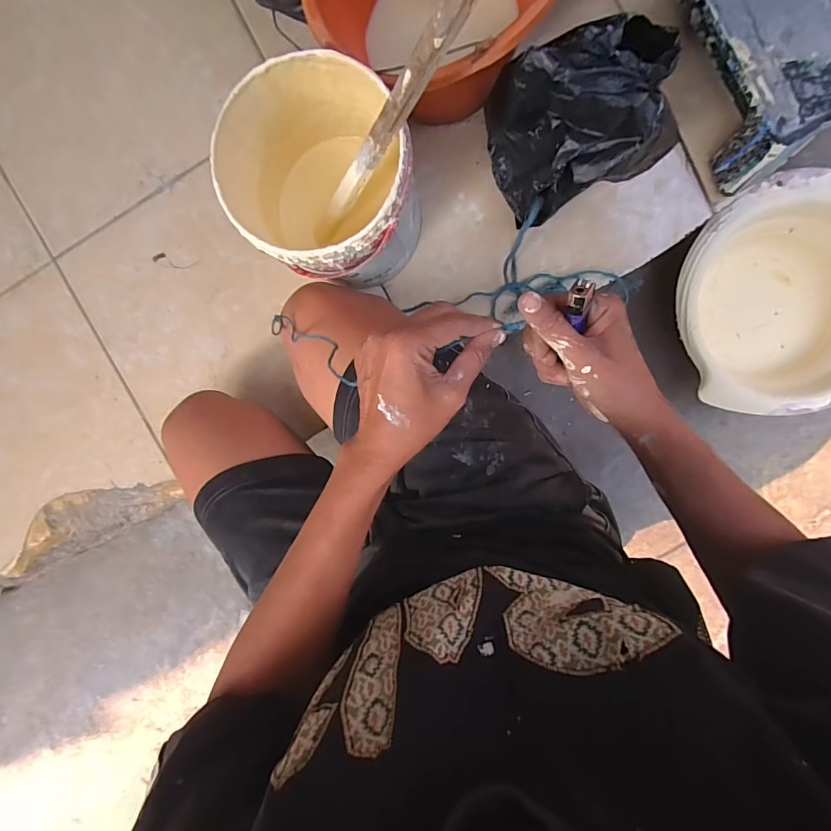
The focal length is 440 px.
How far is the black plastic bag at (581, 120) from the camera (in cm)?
44.3
